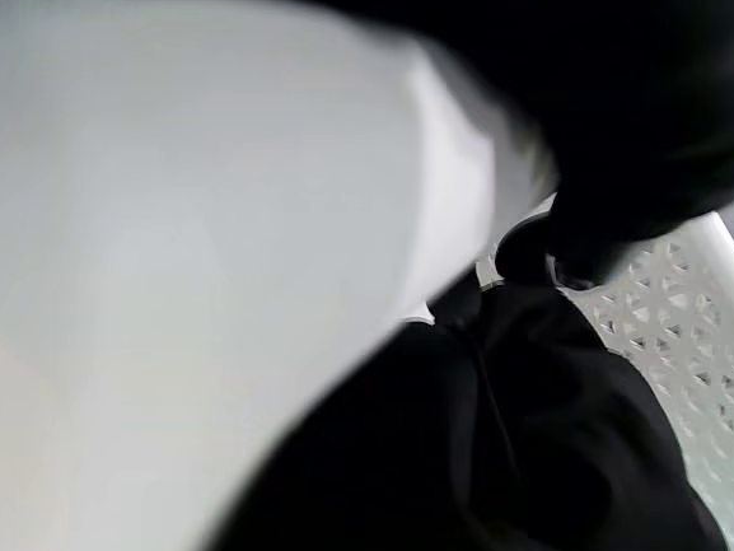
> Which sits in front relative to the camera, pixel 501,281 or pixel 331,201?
Pixel 331,201.
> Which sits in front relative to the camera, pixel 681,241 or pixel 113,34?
Pixel 113,34.
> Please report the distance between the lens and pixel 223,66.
Its depth is about 8.4 cm.
